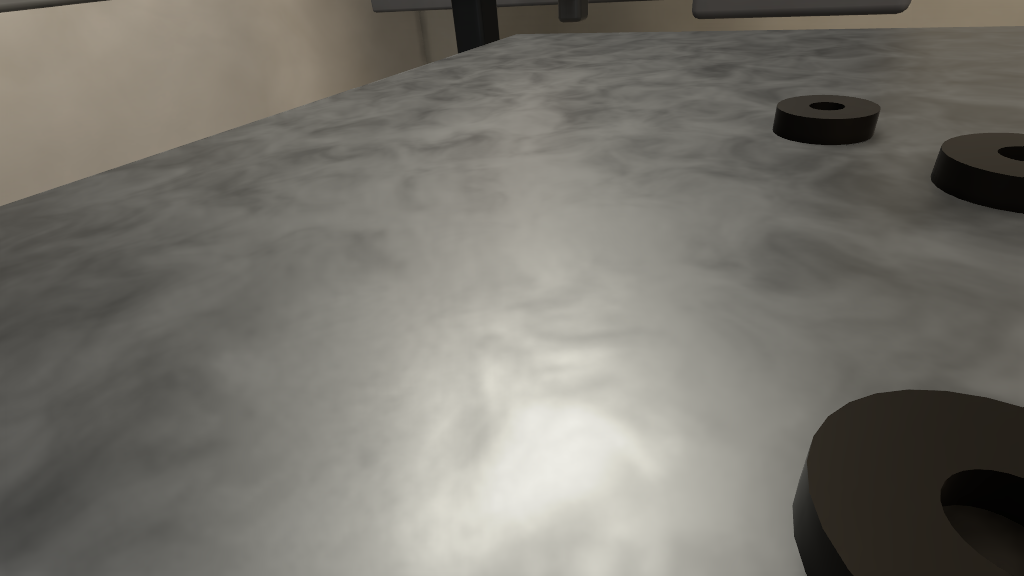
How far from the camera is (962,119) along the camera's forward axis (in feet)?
1.271

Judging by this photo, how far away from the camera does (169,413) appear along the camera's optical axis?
0.194 meters

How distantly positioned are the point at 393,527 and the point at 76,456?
12.1 cm

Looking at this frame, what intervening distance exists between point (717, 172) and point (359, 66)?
7.182 ft

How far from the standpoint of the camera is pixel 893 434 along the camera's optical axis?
13.8 centimetres

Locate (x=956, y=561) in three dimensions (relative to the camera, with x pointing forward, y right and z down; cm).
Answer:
(11.0, 9.2, 5.7)

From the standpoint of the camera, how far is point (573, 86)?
0.583 metres

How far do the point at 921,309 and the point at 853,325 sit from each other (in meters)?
0.031

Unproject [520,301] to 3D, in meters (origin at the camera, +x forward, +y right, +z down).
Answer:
(0.237, 0.004, 0.006)

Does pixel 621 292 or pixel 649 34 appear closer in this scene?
pixel 621 292

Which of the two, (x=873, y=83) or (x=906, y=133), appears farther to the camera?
(x=873, y=83)

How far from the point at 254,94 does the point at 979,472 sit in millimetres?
2109

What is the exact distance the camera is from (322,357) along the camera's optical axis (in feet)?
0.705

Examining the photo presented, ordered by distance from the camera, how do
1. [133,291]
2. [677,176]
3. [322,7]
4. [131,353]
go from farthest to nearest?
1. [322,7]
2. [677,176]
3. [133,291]
4. [131,353]

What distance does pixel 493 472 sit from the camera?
16.0 cm

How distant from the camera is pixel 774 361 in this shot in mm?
190

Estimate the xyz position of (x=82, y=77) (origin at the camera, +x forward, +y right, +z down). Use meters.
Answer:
(1.411, -1.148, -0.562)

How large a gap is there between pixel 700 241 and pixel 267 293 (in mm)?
219

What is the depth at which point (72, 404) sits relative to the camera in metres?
0.203

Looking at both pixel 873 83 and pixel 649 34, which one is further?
pixel 649 34

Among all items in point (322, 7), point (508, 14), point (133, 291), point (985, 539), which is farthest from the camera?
point (508, 14)

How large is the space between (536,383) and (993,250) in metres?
0.220

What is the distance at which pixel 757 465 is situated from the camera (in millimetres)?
154
